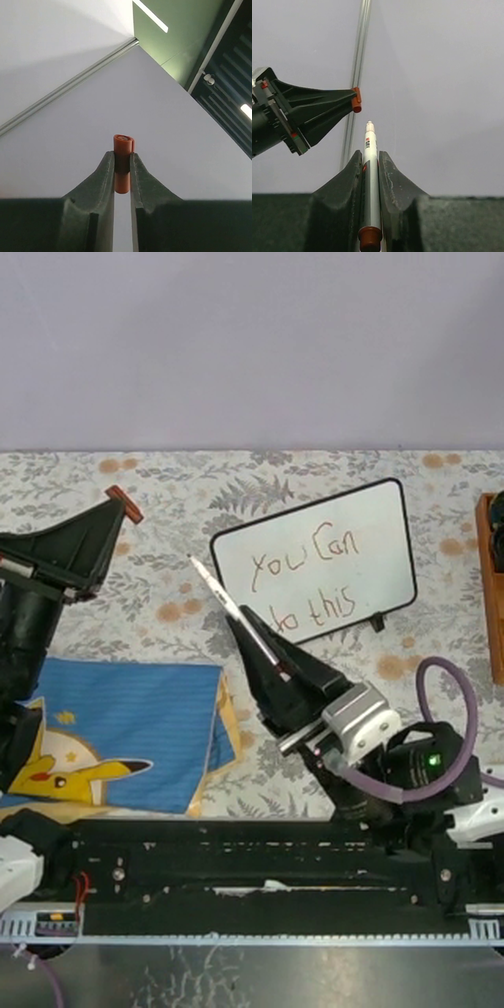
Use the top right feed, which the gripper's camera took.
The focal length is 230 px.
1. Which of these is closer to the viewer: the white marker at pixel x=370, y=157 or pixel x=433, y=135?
The closer one is the white marker at pixel x=370, y=157.
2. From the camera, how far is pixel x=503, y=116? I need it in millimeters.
The camera is 674 mm from pixel x=503, y=116.
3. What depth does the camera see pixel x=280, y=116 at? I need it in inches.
Estimated at 9.6 in.
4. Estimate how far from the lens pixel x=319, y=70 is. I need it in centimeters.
About 82.3 cm.
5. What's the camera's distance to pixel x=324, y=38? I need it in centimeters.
Close to 80.8 cm.
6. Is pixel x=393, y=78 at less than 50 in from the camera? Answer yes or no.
yes
